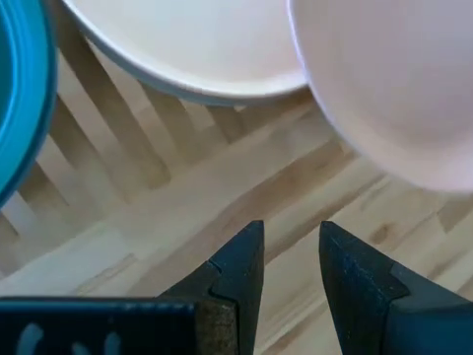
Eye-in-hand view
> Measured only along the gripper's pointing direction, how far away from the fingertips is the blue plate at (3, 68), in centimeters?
4.9 centimeters.
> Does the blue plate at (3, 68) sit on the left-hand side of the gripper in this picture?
Yes.
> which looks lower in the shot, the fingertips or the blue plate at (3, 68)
The fingertips.
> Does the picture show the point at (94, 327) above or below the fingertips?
Below.
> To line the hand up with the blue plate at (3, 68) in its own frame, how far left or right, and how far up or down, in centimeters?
Left 12.5 centimeters, then up 5.4 centimeters.
